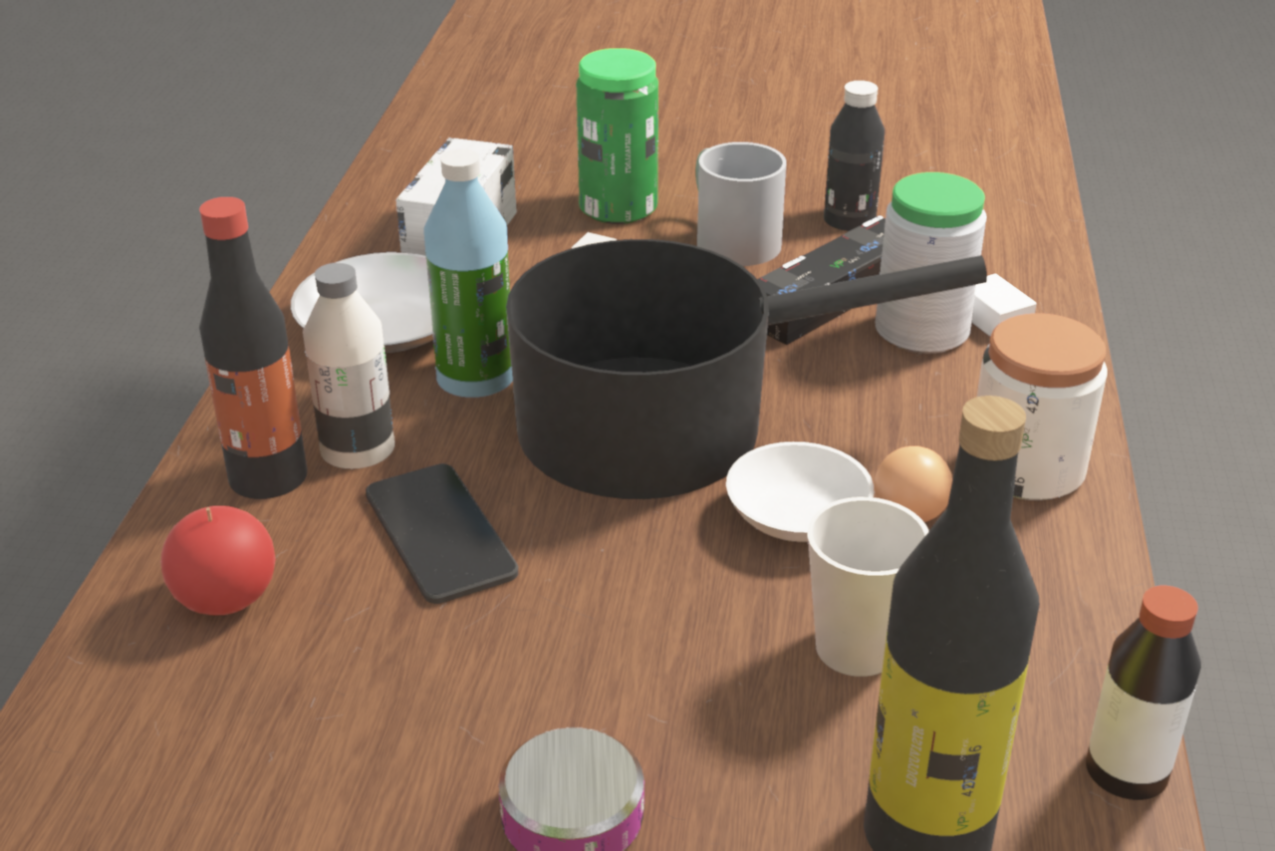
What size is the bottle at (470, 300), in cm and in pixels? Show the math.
Physical size: about 20.7 cm
Edge pixels: (458, 149), (478, 396)
Size in pixels = sqrt((478 - 458)^2 + (396 - 149)^2) = 248 px
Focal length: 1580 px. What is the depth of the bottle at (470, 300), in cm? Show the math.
Depth = focal length * physical size / size in pixels = 1580 * 20.7 / 248 = 131.9 cm
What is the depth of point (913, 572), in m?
0.814
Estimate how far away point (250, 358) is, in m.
1.123
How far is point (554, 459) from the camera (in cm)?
120.1
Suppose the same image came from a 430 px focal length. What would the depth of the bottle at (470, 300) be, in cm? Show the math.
Depth = focal length * physical size / size in pixels = 430 * 20.7 / 248 = 35.9 cm
